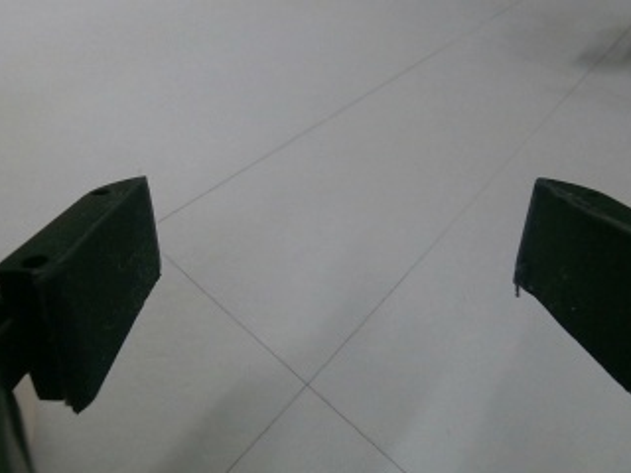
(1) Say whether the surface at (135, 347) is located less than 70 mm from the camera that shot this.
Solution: no
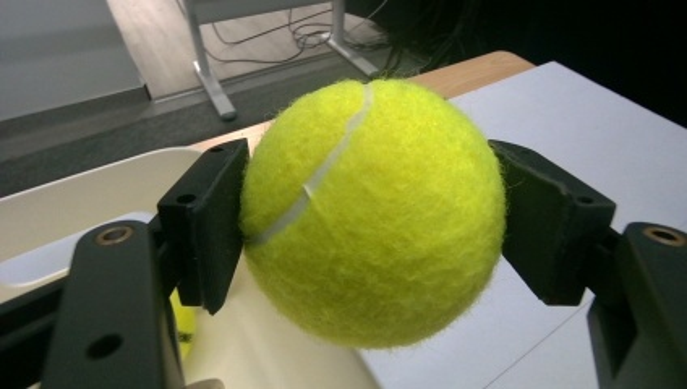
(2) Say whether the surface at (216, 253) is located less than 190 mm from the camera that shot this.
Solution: yes
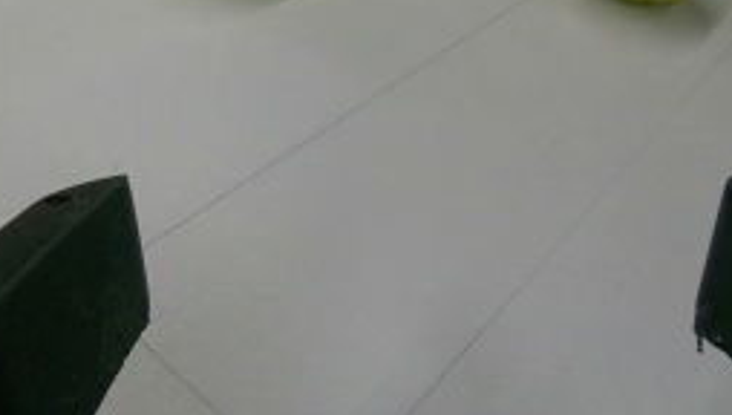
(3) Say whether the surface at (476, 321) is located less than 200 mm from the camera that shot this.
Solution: yes
